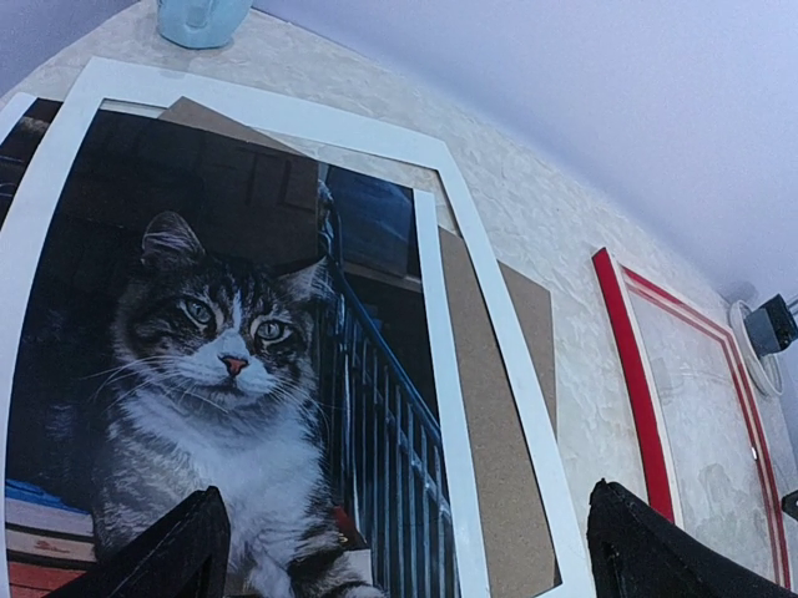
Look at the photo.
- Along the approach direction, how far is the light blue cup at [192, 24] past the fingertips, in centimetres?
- 25.9 cm.
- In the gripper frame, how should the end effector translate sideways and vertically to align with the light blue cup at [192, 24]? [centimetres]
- 15.4 cm left, then 15.8 cm up.
